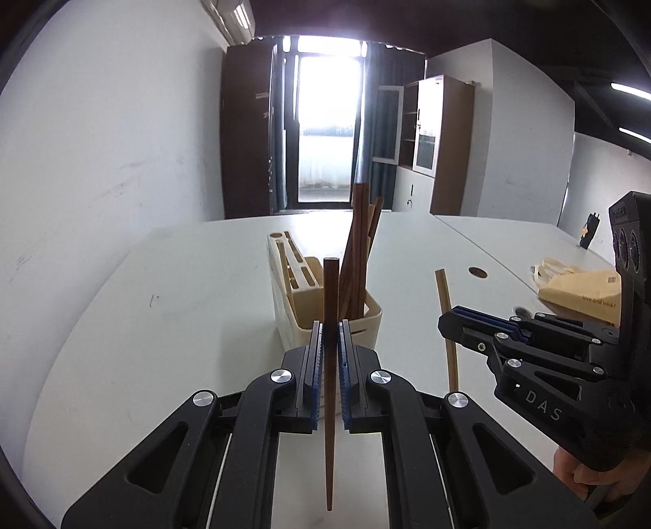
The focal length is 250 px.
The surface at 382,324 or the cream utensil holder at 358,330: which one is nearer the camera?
cream utensil holder at 358,330

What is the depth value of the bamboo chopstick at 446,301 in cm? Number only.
14.9

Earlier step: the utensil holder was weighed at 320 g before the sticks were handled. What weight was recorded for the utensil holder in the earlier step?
320 g

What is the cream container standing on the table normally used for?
It is used for holding utensils such as chopsticks upright.

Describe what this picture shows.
A black gripper holds a dark brown stick in front of a cream utensil holder on a white table, with a second black gripper on the right and a bright window and cabinet in the background.

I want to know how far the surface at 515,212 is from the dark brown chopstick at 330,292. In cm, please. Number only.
271.6

